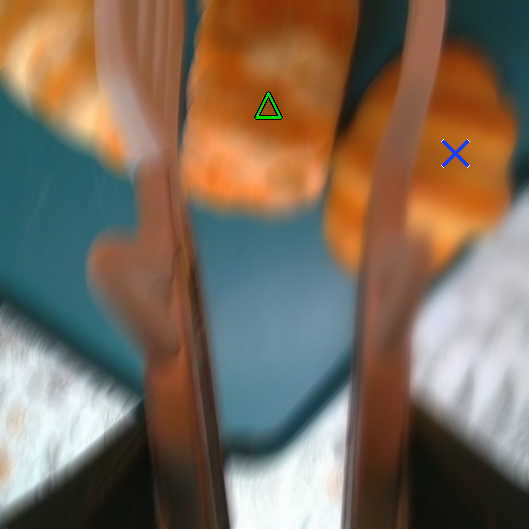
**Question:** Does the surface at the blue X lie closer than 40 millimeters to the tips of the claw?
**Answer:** no

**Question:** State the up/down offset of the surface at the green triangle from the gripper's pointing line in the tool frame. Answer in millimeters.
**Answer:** up by 56

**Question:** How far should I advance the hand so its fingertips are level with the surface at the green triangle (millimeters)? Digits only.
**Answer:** 86

